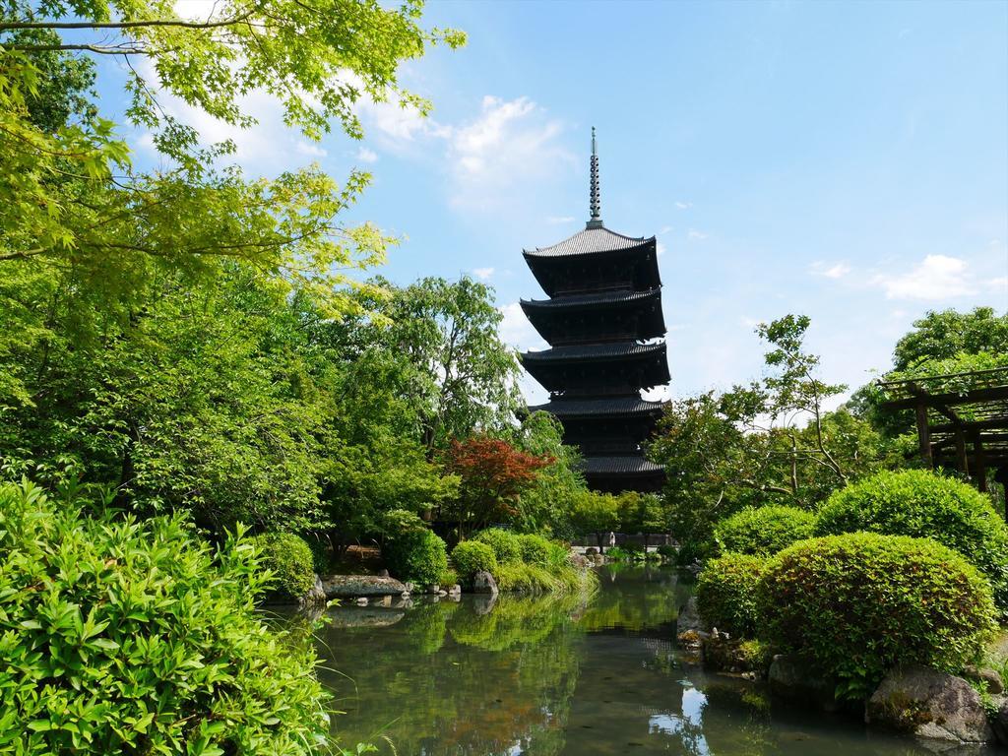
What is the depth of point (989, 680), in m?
4.973
